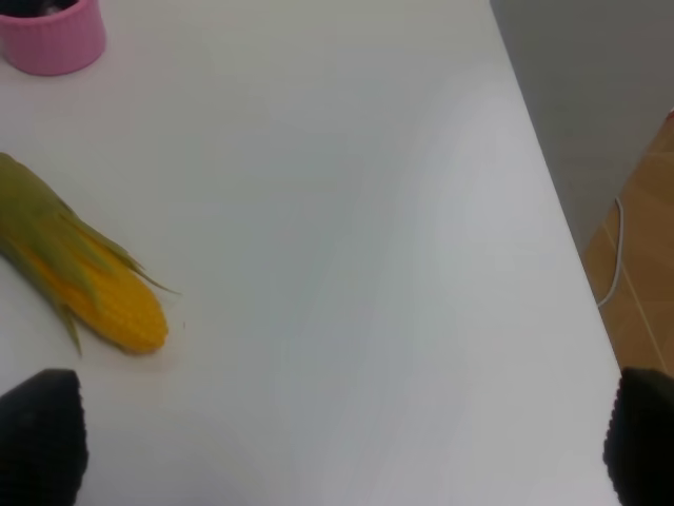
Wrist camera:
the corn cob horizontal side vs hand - Left.
